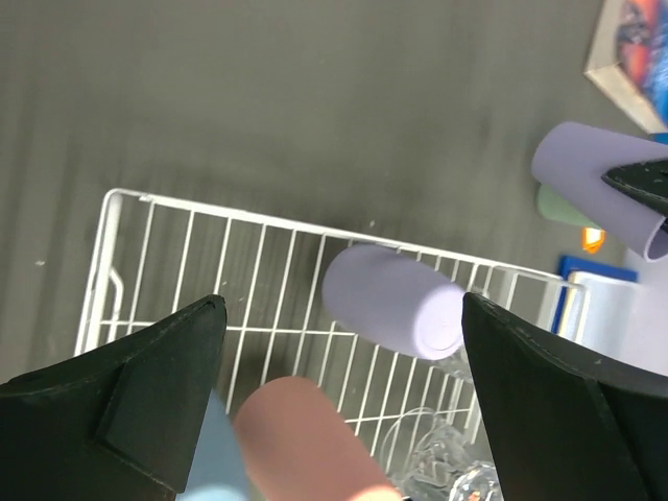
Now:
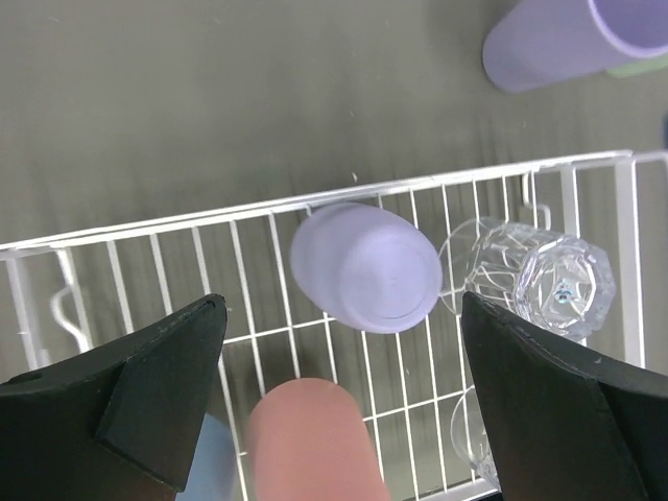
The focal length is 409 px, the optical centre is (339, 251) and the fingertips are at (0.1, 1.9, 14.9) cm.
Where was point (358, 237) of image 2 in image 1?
[433, 287]
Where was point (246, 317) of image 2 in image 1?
[248, 311]
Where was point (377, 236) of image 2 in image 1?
[445, 290]
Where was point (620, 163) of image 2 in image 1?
[552, 282]
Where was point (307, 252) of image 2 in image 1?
[357, 278]
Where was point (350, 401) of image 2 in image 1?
[329, 404]
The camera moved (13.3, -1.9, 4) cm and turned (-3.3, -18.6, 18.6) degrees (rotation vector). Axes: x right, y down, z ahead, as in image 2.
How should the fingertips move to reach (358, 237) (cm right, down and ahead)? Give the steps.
Match in image 1: (433, 287)
Lens distortion: small
With the camera's turn undone = (433, 287) rotated by (3.3, 18.6, -18.6) degrees = (591, 207)
Disparity in x = 591 - 358 = 233 px
Pixels from centre = 591 - 339 = 252 px
Depth = (focal length × move right - pixels from centre × move ahead) / disparity = (409 × 13.3 - 252 × 4) / 233 = (5439.7 - 1008) / 233 = 4431.7 / 233 = 19.0 cm
Right of the camera = (x - centre x) × depth / focal length = (358 - 339) × 19.0 / 409 = 0.9 cm
Down from the camera = (y - centre y) × depth / focal length = (237 - 251) × 19.0 / 409 = -0.7 cm
From the fingertips = (right, down, depth) - fingertips = (0.9, -0.7, 19.0) - (0.1, 1.9, 14.9) = (0.8, -2.6, 4.1) cm
Between the fingers? no
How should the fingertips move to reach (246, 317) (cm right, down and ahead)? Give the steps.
Match in image 1: (248, 311)
Lens distortion: small
With the camera's turn undone = (248, 311) rotated by (3.3, 18.6, -18.6) degrees = (400, 291)
Disparity in x = 400 - 246 = 154 px
Pixels from centre = 400 - 339 = 61 px
Depth = (focal length × move right - pixels from centre × move ahead) / disparity = (409 × 13.3 - 61 × 4) / 154 = (5439.7 - 244) / 154 = 5195.7 / 154 = 33.7 cm
Right of the camera = (x - centre x) × depth / focal length = (246 - 339) × 33.7 / 409 = -7.7 cm
Down from the camera = (y - centre y) × depth / focal length = (317 - 251) × 33.7 / 409 = 5.4 cm
From the fingertips = (right, down, depth) - fingertips = (-7.7, 5.4, 33.7) - (0.1, 1.9, 14.9) = (-7.8, 3.5, 18.8) cm
Between the fingers? no
